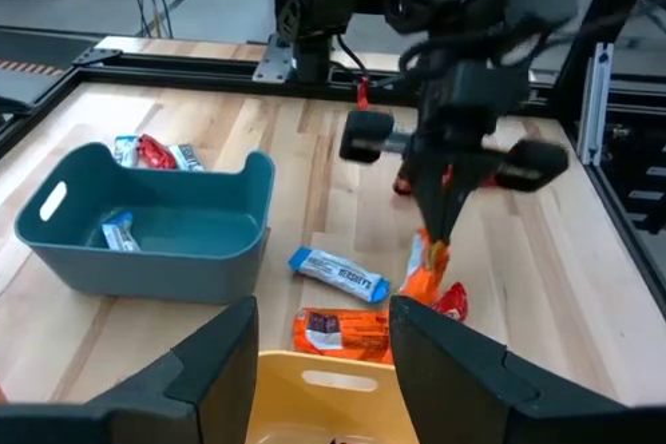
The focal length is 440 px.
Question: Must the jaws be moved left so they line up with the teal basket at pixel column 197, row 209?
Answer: yes

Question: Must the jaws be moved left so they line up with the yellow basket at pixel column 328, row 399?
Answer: no

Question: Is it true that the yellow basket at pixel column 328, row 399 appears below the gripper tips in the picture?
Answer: yes

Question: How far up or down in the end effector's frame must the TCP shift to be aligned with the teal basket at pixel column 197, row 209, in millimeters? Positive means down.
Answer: 72

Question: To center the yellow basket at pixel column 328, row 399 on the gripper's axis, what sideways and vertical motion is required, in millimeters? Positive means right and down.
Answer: [17, 141]

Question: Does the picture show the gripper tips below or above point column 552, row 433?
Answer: above

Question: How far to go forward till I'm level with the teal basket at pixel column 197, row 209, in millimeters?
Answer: 344

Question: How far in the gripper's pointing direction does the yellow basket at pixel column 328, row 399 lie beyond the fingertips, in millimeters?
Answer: 134

